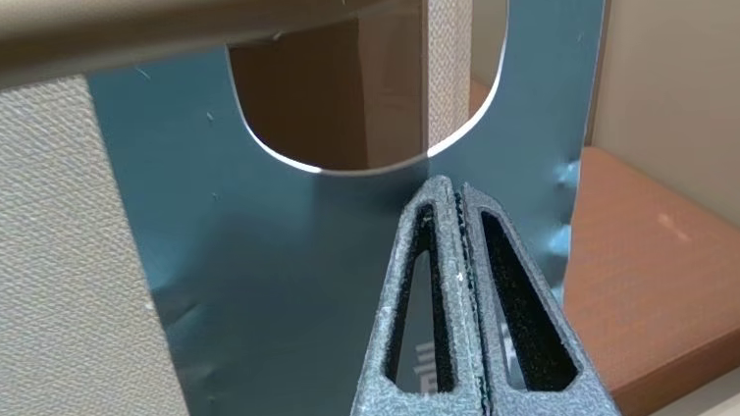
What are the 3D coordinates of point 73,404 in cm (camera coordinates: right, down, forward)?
(-8.6, 5.7, 18.4)

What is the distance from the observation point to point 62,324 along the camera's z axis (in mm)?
172

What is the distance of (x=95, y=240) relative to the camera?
0.17 m

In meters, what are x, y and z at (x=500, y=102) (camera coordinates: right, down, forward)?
(0.024, -0.019, 0.116)

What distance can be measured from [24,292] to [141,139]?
0.09 m

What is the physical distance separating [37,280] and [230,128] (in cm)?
9.6

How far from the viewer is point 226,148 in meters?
0.10

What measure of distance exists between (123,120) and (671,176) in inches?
38.15

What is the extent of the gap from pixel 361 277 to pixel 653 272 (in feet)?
2.45

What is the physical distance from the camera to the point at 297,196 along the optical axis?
111 millimetres

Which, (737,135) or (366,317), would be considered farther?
(737,135)

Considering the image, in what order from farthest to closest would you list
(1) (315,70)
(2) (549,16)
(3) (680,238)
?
(3) (680,238), (1) (315,70), (2) (549,16)

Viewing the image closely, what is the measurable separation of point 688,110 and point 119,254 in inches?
34.38

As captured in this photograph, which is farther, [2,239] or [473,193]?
[2,239]

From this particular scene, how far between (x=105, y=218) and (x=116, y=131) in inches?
3.10

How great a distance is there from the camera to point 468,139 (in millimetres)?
118

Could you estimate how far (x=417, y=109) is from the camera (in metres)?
0.17

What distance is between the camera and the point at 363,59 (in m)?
0.16

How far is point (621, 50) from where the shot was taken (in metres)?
0.94

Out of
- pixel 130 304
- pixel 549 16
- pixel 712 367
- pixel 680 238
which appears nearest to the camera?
pixel 549 16

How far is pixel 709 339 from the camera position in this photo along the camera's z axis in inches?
26.86

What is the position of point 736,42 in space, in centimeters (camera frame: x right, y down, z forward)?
(45.4, -20.5, 77.2)

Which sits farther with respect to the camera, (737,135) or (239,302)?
(737,135)
